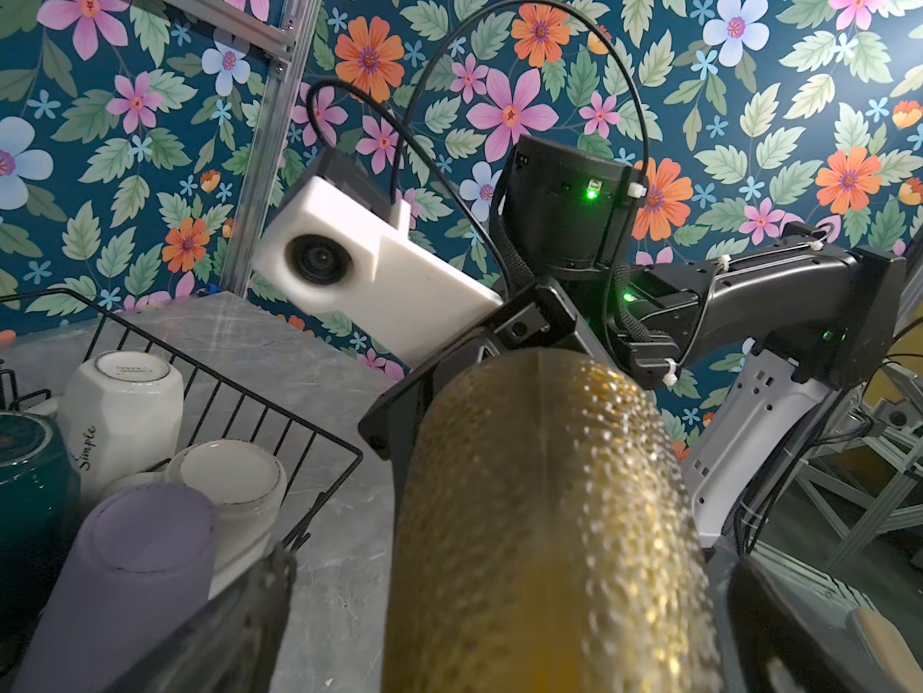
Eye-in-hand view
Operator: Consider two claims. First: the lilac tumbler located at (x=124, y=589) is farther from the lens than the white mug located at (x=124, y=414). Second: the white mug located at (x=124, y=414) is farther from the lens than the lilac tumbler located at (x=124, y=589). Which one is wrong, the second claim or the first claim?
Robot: the first claim
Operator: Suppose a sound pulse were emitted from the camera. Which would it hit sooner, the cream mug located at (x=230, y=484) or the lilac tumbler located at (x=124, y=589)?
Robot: the lilac tumbler
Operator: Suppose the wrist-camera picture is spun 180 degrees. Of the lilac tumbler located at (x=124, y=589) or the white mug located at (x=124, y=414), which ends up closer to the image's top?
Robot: the lilac tumbler
